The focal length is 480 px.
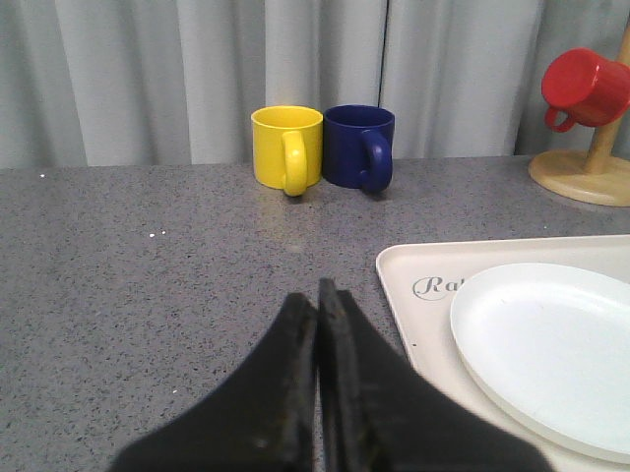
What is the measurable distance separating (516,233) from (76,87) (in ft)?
1.787

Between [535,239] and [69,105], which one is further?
[69,105]

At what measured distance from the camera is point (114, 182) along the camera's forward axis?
2.009 ft

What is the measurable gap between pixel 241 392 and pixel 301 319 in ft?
0.102

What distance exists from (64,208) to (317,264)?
0.998ft

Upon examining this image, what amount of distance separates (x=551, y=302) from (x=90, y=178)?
544mm

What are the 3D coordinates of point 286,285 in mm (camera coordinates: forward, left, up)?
(428, 26, -64)

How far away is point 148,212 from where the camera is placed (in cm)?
54.4

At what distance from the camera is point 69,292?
1.373 feet

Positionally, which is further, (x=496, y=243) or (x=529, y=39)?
(x=529, y=39)

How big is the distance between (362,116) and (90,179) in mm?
358

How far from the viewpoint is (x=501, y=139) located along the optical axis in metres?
0.686

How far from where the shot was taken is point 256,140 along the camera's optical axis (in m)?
0.594

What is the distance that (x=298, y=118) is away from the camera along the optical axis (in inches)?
24.54

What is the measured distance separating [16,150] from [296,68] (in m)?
0.390

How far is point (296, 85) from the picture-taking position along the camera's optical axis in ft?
2.033

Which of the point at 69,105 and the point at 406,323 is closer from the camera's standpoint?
the point at 406,323

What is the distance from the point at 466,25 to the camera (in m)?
0.612

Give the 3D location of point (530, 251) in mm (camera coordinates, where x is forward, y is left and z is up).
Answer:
(476, -210, -36)

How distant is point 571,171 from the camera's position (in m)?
0.624

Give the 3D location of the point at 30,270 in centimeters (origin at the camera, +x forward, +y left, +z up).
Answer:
(44.6, 26.2, -5.2)

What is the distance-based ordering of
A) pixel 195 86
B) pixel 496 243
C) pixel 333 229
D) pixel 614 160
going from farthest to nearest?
pixel 614 160, pixel 195 86, pixel 333 229, pixel 496 243

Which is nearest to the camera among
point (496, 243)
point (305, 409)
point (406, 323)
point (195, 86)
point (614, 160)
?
point (305, 409)
